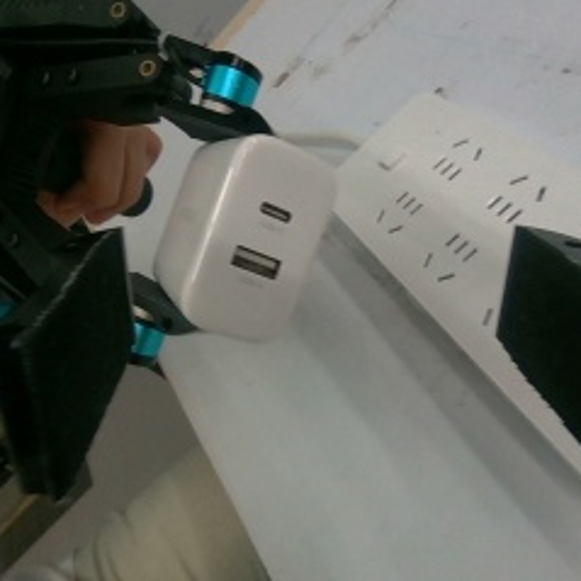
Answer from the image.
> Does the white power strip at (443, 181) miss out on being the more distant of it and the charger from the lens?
No
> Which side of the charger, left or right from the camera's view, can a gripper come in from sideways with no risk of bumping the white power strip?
Left
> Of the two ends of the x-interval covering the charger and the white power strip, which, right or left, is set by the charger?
Left
